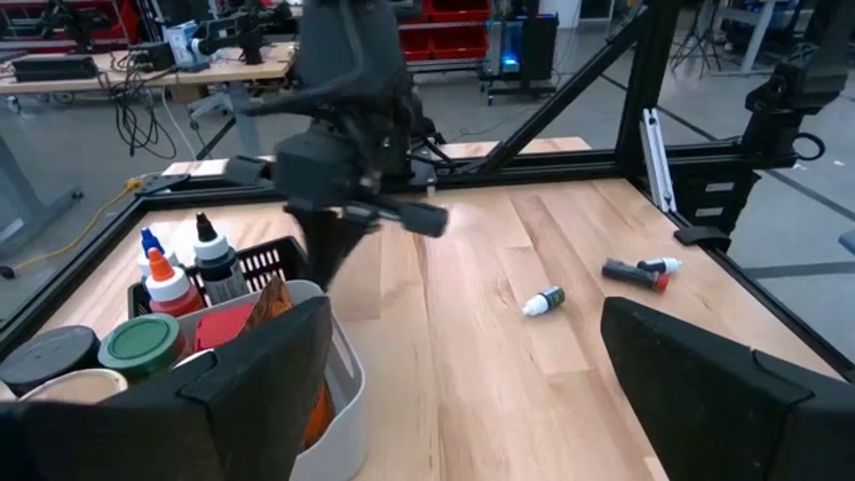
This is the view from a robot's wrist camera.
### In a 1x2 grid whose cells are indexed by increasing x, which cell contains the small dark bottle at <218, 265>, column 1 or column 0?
column 0

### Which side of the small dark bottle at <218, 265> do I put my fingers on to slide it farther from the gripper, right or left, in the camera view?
right

